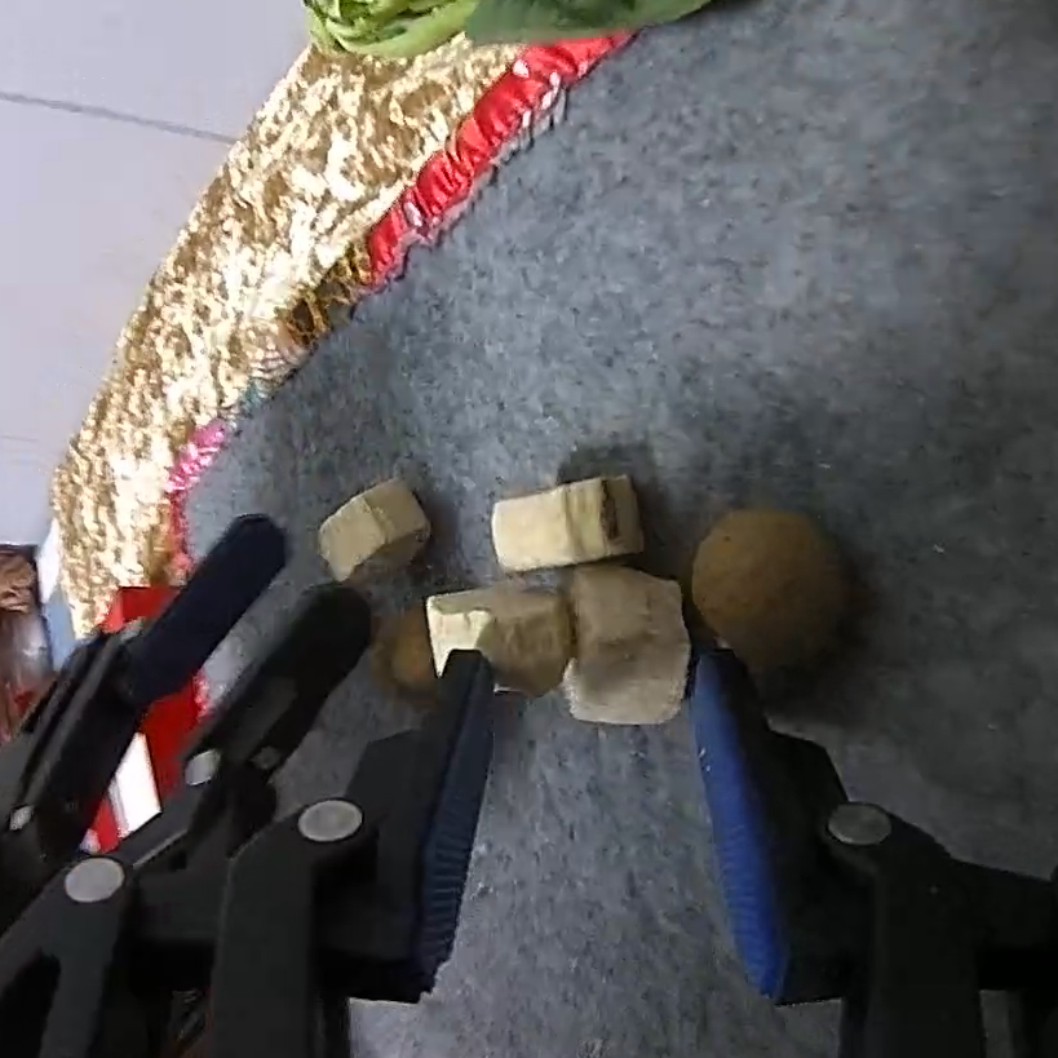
Q1. Width of the brown round fruit seen at 766,571 please.
A1. ~2.5 cm.

Q2. Please tell me the depth of the pale chunk seen at 631,671 as seen from the camera.
A2. ~12.8 cm.

